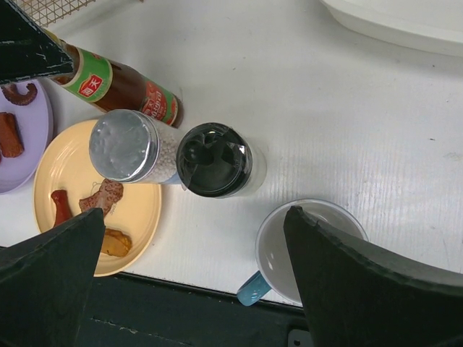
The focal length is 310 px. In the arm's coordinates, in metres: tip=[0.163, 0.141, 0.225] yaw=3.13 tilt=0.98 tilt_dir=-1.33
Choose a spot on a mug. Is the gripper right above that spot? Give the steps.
Mug: at (273, 276)
Spot straight below the gripper: (264, 202)
Offset right in the image: about 0.022 m
Offset up in the image: about -0.056 m
Image right, in the arm's axes = (cos(yaw), sin(yaw)) = (cos(3.13), sin(3.13)) = (-1.000, 0.012)
Image up, in the arm's axes = (-sin(yaw), cos(yaw)) = (-0.012, -1.000)
Move = offset right * image right + offset up * image up = 0.022 * (-1.000, 0.012) + (-0.056) * (-0.012, -1.000) = (-0.021, 0.056) m
Goal = tip + move = (0.163, 0.141) + (-0.021, 0.056) = (0.142, 0.197) m
Distance to move = sqrt((-0.021)^2 + 0.056^2) = 0.060 m
Lined up (within 0.02 m)? 0.060 >= 0.02, so no
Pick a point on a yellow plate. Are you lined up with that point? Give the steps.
Yellow plate: at (66, 173)
Spot straight below the gripper: (264, 202)
Offset right in the image: about -0.272 m
Offset up in the image: about 0.040 m
Image right, in the arm's axes = (cos(yaw), sin(yaw)) = (cos(3.13), sin(3.13)) = (-1.000, 0.012)
Image up, in the arm's axes = (-sin(yaw), cos(yaw)) = (-0.012, -1.000)
Move = offset right * image right + offset up * image up = -0.272 * (-1.000, 0.012) + 0.040 * (-0.012, -1.000) = (0.272, -0.043) m
Goal = tip + move = (0.163, 0.141) + (0.272, -0.043) = (0.435, 0.098) m
Distance to move = sqrt(0.272^2 + (-0.043)^2) = 0.275 m
Lined up (within 0.02 m)? 0.275 >= 0.02, so no
